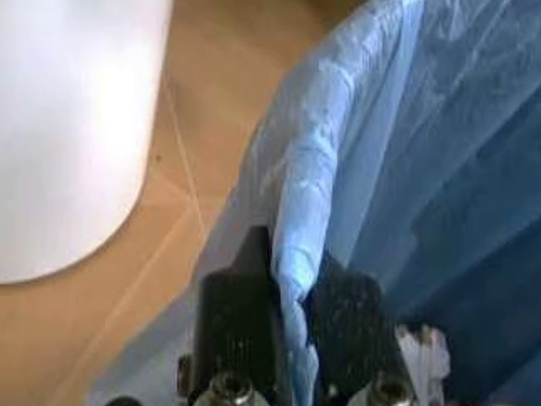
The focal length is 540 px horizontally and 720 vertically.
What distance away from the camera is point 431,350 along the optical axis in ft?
0.906

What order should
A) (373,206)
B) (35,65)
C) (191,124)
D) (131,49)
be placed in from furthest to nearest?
(191,124)
(131,49)
(35,65)
(373,206)

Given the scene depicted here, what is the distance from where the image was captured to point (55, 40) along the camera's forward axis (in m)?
0.402

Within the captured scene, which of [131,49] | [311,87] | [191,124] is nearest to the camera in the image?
[311,87]

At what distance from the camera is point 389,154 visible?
0.202 m

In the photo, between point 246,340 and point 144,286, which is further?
point 144,286

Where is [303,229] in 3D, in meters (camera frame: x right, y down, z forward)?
(0.006, 0.004, 0.103)

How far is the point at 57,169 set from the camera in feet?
1.545

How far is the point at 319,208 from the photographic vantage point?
10.8 centimetres

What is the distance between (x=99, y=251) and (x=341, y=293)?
1.682ft

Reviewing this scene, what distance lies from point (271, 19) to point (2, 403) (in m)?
0.661

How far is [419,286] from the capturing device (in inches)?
10.33

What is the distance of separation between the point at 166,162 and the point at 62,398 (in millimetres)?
277

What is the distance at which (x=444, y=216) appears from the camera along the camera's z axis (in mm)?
237

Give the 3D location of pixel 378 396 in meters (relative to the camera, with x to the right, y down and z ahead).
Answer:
(0.017, 0.024, 0.087)

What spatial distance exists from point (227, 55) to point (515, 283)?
656 mm

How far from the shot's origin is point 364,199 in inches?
7.79

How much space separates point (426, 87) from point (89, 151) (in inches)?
14.55

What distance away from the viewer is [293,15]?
38.50 inches

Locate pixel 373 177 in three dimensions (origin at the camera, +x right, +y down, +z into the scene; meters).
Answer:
(0.036, -0.006, 0.193)

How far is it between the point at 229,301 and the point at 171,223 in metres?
0.543

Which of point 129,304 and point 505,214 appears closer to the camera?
point 505,214

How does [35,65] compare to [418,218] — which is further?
[35,65]
